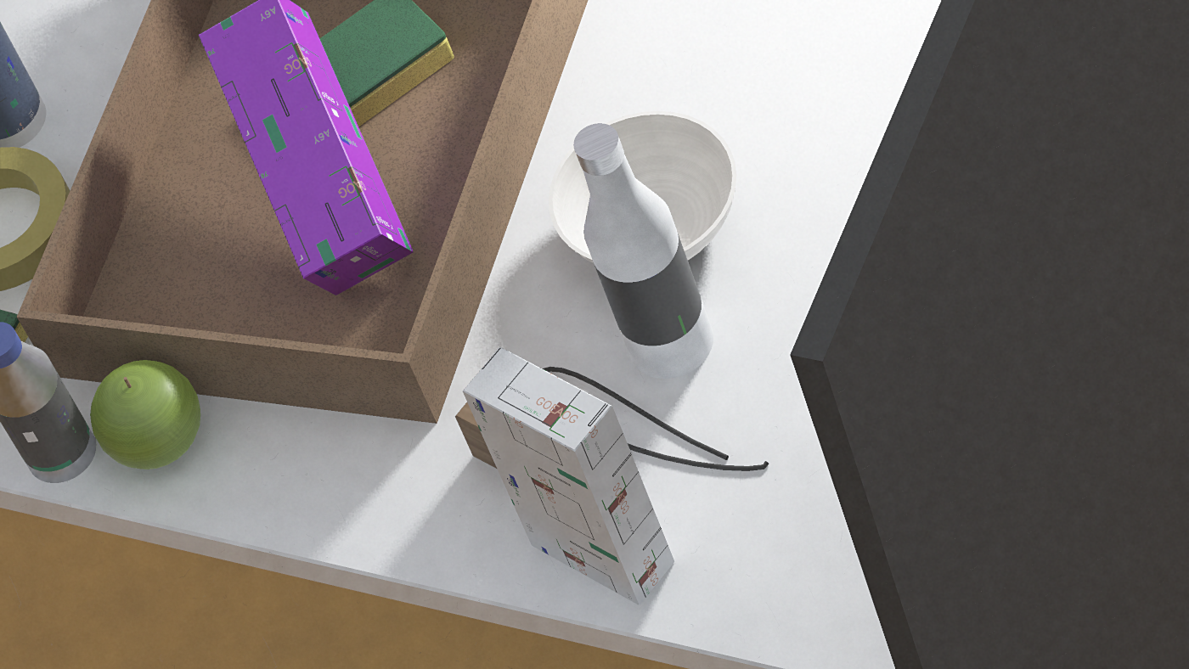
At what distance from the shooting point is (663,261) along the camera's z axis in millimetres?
2838

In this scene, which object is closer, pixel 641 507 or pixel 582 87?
pixel 641 507

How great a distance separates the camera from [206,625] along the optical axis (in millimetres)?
3738

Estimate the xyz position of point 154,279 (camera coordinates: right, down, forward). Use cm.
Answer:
(-31.8, -4.0, 308.5)

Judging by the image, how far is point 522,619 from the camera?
112.71 inches

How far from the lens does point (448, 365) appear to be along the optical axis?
116.78 inches

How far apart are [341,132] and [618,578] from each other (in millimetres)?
409

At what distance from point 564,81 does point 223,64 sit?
9.93 inches

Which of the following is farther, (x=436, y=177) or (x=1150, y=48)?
(x=436, y=177)

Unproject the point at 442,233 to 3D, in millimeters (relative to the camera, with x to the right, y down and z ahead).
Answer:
(-109, -72, 3049)

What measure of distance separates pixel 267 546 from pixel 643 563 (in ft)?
0.93

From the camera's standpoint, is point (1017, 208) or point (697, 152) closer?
point (1017, 208)

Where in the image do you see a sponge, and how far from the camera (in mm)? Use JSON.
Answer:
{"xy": [384, 54], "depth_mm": 3118}

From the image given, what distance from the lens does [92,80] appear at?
321.5 cm

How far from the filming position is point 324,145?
9.837 ft

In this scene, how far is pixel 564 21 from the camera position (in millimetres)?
3106

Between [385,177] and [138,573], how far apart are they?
80.9 centimetres

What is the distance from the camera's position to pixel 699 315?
2908 millimetres
